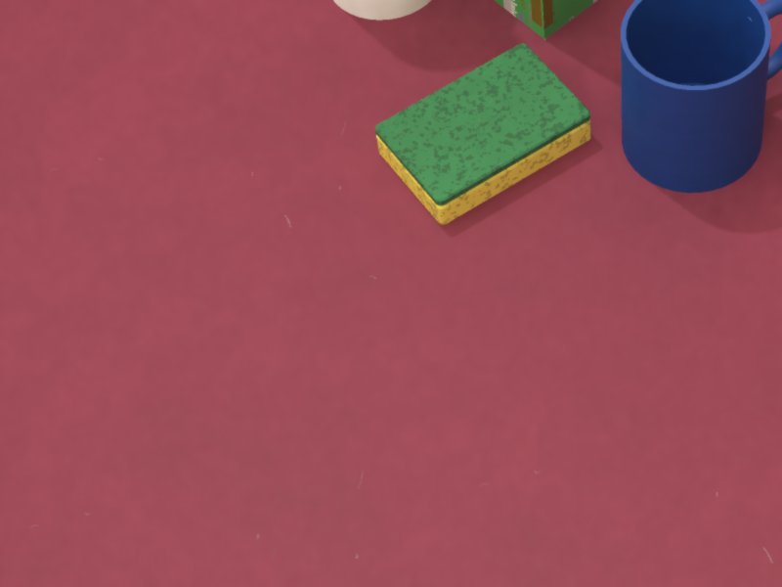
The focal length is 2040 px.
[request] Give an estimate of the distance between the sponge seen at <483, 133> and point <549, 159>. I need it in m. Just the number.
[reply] 0.043
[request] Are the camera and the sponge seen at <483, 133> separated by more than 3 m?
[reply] nope
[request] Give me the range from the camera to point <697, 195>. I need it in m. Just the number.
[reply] 1.180
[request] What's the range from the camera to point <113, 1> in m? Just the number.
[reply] 1.311
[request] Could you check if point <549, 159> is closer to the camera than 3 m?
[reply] yep
